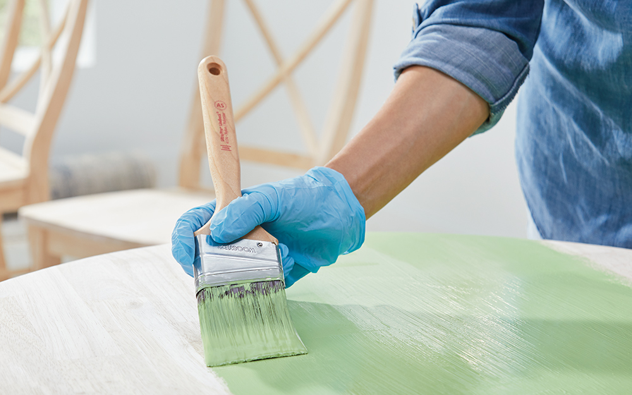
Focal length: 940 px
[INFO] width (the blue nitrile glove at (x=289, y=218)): 82 mm.
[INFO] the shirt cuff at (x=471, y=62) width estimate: 102 mm.
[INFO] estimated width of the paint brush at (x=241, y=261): 58 mm.
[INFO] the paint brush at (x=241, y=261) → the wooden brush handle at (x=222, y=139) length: 100 mm.
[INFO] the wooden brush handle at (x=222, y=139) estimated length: 139 mm.
